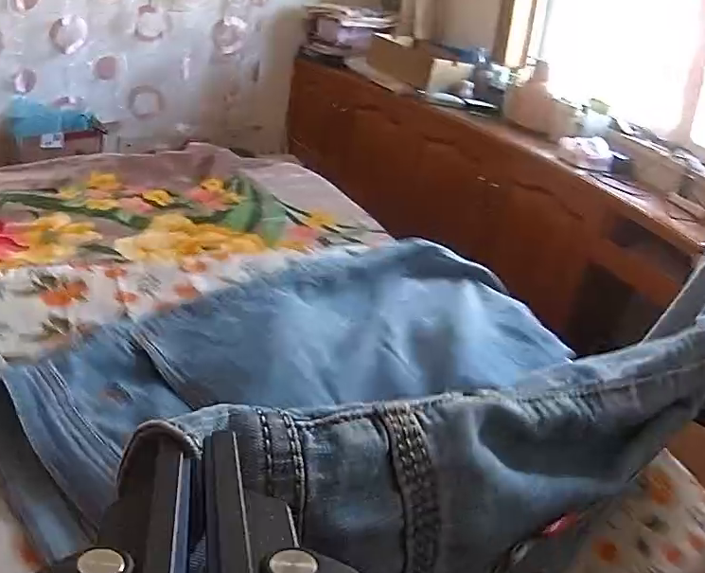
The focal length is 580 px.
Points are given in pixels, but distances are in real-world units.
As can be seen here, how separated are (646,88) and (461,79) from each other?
2.136ft

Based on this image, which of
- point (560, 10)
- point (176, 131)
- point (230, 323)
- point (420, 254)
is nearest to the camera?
point (230, 323)

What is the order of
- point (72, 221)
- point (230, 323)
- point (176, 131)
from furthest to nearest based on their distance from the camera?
point (176, 131)
point (72, 221)
point (230, 323)

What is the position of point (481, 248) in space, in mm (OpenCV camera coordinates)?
(394, -114, 1738)

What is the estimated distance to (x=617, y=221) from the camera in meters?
1.380

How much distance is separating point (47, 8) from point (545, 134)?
5.599 ft

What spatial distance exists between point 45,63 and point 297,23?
1024mm

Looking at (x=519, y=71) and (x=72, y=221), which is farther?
(x=519, y=71)

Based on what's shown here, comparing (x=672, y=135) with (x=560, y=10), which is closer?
(x=672, y=135)

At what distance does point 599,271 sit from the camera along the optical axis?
58.39 inches

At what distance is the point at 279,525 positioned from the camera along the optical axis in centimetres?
8.7

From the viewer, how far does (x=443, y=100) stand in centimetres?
185.6

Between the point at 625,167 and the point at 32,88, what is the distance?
6.421 feet

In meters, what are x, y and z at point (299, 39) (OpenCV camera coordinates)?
(-0.177, -1.026, 2.275)

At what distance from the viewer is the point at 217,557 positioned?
77 millimetres

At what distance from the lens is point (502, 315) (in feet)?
1.768

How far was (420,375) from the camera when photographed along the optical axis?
0.418 meters

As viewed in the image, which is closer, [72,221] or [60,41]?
[72,221]

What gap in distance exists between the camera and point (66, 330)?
0.397 meters

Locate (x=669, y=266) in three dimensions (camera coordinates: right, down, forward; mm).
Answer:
(795, -54, 1287)

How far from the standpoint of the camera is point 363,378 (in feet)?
1.291

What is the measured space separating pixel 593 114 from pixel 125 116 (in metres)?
1.635

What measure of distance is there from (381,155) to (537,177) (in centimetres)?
65.7
